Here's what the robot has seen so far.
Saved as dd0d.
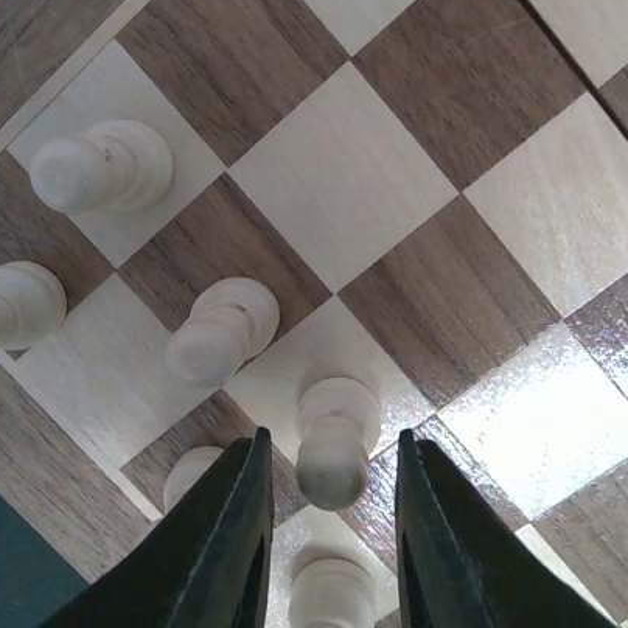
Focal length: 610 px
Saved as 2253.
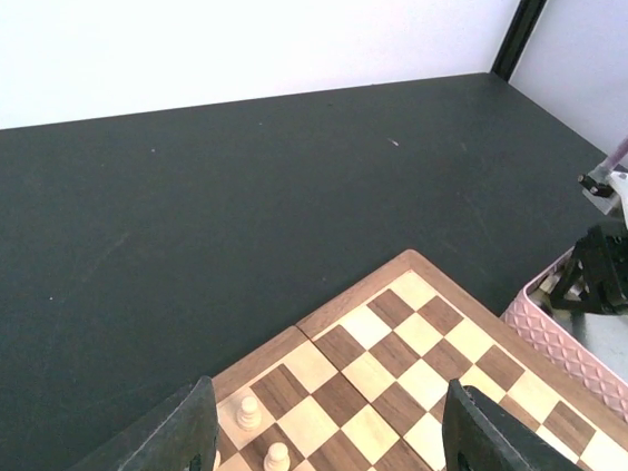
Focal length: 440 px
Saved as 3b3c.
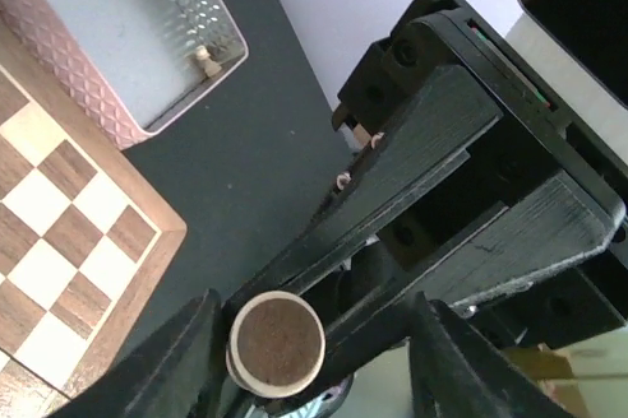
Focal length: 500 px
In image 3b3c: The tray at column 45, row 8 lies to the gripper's left.
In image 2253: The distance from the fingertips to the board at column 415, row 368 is 9.7 inches.
